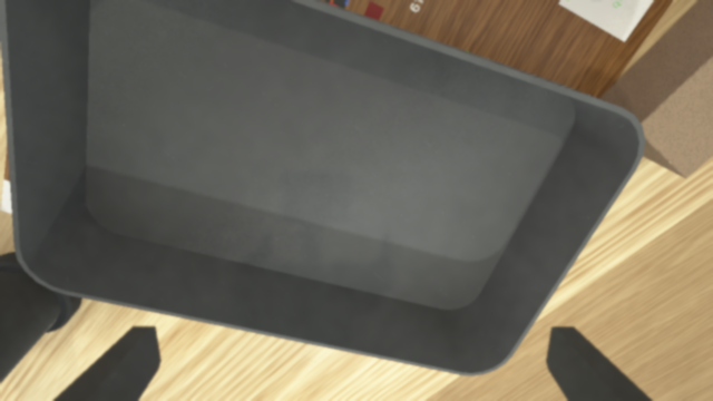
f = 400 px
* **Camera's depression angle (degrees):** 63°
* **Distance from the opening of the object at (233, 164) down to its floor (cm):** 8.3 cm
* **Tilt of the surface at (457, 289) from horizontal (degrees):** 0°
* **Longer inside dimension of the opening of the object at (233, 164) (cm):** 39.4 cm
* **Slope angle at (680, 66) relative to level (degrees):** 90°
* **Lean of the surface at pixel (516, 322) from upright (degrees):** 0°
